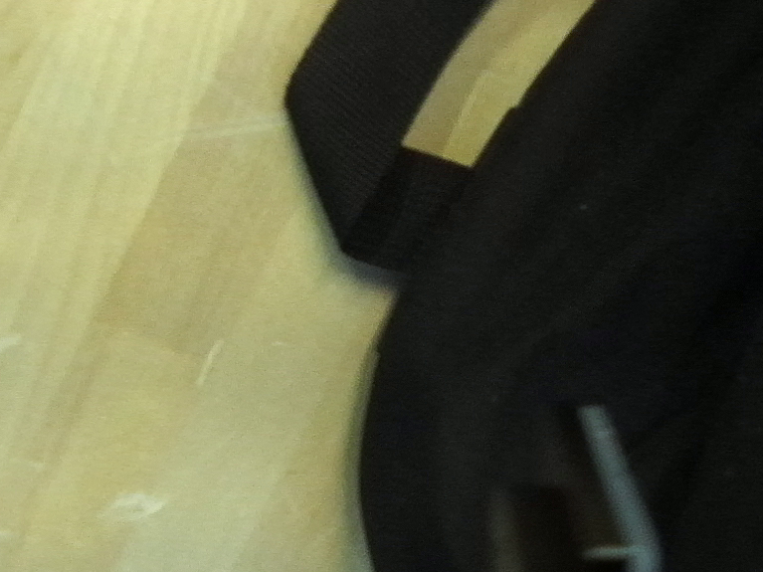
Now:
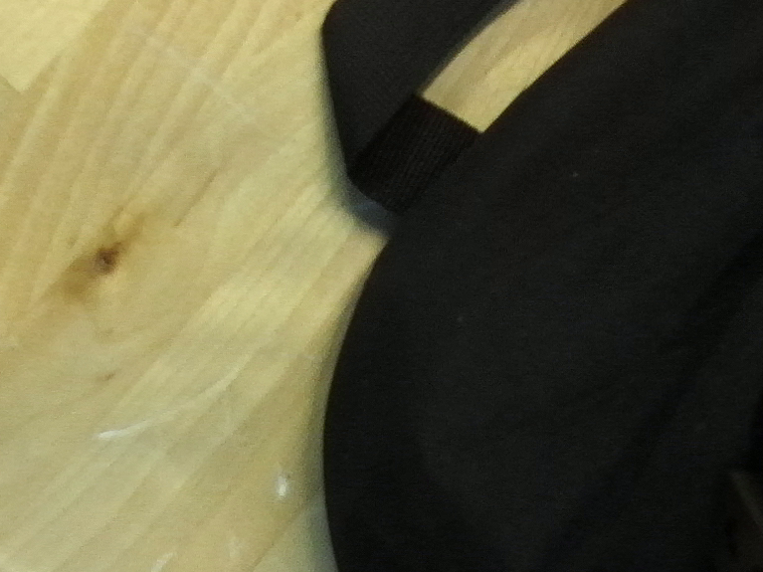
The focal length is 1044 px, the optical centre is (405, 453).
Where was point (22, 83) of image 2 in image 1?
out of view
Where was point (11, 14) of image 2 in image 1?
out of view
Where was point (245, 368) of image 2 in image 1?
out of view
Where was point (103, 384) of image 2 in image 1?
out of view
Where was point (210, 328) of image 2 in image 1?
out of view
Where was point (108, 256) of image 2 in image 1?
out of view
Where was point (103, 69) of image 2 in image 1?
out of view
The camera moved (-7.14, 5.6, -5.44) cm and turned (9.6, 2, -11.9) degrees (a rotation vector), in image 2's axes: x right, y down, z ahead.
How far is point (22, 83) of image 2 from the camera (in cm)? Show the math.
Match in image 1: out of view, so can't triangulate
Depth ~ 20.5 cm
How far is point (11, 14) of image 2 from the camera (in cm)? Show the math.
Match in image 1: out of view, so can't triangulate
Depth ~ 20.0 cm
